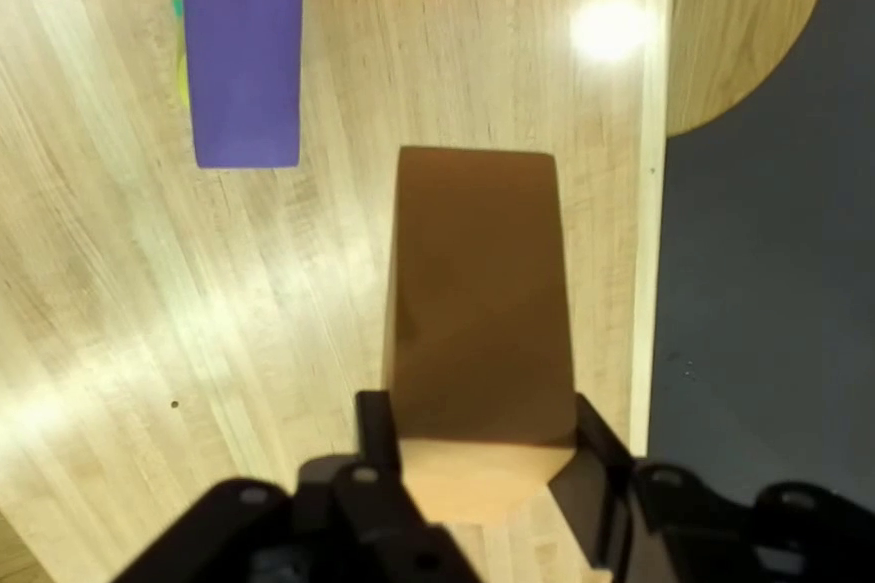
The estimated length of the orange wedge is 9.3 centimetres.
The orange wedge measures 4.0 centimetres across.
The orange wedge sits 16.3 centimetres from the camera.
